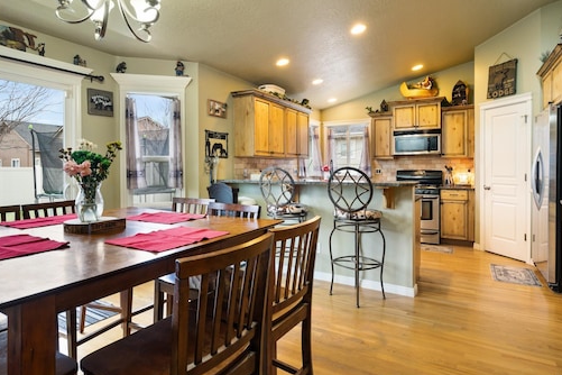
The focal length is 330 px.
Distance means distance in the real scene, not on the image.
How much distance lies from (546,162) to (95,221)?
4.00 meters

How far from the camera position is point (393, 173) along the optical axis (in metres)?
6.53

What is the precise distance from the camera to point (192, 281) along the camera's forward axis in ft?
6.58

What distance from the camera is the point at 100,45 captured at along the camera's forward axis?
11.5 ft

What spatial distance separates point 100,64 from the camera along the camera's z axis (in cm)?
363

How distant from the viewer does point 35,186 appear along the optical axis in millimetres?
3231

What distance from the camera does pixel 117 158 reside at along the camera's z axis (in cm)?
387

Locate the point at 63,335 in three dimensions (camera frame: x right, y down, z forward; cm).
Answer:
(-137, 93, 210)

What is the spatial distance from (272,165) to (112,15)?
3443 millimetres

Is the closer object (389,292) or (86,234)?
(86,234)

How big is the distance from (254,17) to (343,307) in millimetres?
2913

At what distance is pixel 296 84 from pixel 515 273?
4159 mm

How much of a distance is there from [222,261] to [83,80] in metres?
3.51

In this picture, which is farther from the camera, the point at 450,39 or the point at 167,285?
the point at 450,39

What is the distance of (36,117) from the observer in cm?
320

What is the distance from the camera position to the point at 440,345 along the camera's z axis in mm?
2281

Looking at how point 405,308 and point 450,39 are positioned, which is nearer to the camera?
point 405,308

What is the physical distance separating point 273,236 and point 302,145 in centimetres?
524

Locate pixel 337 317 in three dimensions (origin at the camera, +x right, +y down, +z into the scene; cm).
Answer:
(46, 105, 272)

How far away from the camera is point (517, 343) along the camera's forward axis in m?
2.31

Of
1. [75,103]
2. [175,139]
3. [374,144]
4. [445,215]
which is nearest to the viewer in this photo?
[75,103]

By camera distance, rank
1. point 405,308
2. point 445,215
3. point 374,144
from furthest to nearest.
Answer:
point 374,144
point 445,215
point 405,308

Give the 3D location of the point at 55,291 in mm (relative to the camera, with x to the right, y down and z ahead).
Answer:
(-608, 278, 890)
